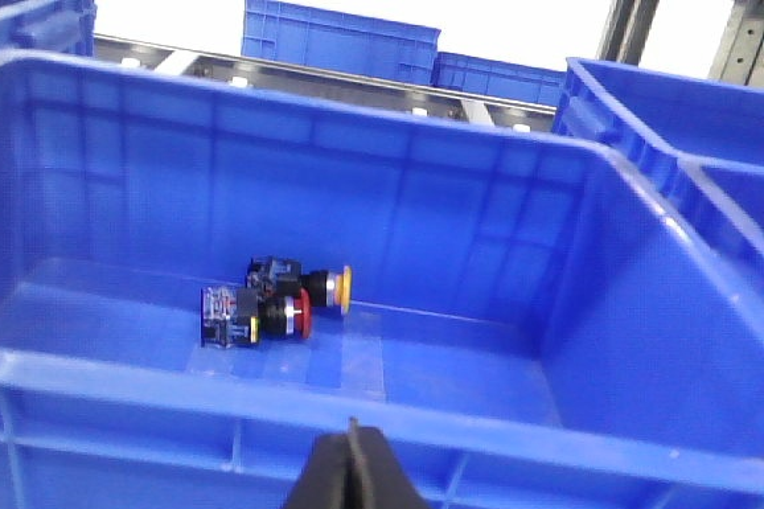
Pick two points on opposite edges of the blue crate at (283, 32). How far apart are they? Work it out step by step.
Actual size ≈ 42.1 cm
Opposite edges: (244, 25), (433, 57)
Apparent size = sqrt((433 - 244)^2 + (57 - 25)^2) = 192 px
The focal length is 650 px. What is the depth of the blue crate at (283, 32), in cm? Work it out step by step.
Distance = focal length * actual size / apparent size = 650 * 42.1 / 192 = 142.5 cm
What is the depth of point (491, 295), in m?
0.526
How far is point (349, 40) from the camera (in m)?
1.441
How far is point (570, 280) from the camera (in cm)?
47.3
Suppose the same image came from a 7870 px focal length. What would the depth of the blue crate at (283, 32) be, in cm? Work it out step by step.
Distance = focal length * actual size / apparent size = 7870 * 42.1 / 192 = 1725.7 cm
